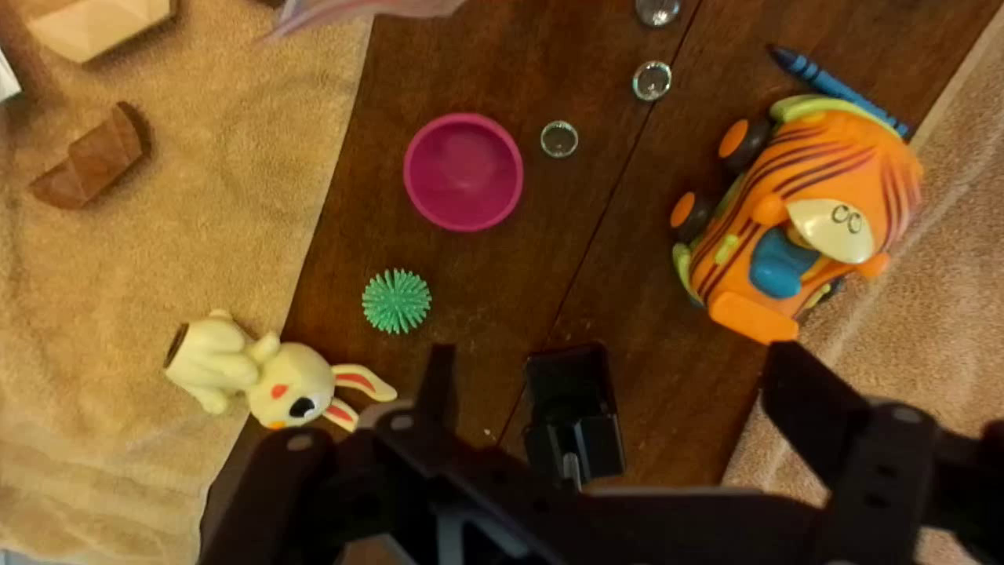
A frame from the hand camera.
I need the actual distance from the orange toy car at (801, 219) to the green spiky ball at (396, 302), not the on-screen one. 8.4 inches
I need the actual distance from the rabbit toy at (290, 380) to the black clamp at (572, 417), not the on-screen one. 6.7 inches
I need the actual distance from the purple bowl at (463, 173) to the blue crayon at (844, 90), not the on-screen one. 7.7 inches
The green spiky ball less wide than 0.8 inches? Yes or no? no
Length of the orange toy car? 4.6 inches
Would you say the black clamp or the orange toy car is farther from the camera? the black clamp
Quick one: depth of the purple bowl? 12.2 inches
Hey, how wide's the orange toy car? 3.1 inches
